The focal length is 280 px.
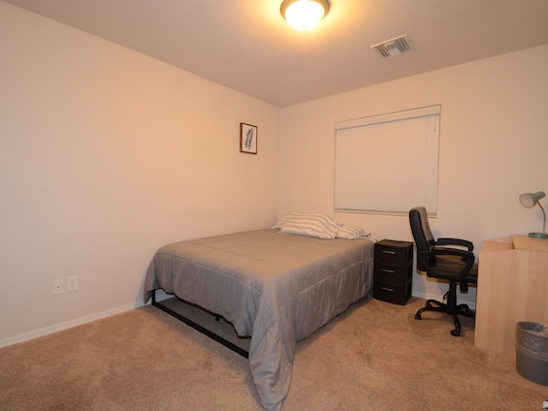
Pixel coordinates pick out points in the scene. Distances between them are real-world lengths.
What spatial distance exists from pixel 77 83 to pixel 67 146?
55 centimetres

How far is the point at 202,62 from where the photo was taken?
9.72 feet

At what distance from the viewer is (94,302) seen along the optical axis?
2.56 metres

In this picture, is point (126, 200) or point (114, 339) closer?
point (114, 339)

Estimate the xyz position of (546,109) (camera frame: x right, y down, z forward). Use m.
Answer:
(2.48, -0.88, 2.69)

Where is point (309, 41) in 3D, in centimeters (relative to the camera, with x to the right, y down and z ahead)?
(32, -147, 254)

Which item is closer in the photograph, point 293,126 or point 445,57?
point 445,57

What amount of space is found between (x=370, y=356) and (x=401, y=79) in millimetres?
3013

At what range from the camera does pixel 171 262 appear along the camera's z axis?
2713mm

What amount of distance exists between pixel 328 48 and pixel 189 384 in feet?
9.69

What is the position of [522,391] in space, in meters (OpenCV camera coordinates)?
(1.51, 1.13, 1.79)

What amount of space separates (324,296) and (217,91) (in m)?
2.74

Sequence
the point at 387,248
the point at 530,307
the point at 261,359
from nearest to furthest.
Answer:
the point at 261,359
the point at 530,307
the point at 387,248

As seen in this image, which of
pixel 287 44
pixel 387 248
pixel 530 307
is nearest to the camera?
pixel 530 307

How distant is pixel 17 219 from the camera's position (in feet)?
6.93

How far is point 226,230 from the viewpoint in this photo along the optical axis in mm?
3754

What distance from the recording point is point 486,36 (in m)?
2.51

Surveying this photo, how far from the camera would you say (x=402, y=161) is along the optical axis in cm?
348

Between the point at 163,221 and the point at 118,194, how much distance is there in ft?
1.79

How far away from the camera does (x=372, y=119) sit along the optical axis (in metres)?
3.65

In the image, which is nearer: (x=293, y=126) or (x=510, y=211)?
(x=510, y=211)

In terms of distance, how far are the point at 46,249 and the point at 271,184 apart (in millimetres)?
2970

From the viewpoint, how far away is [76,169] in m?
2.39
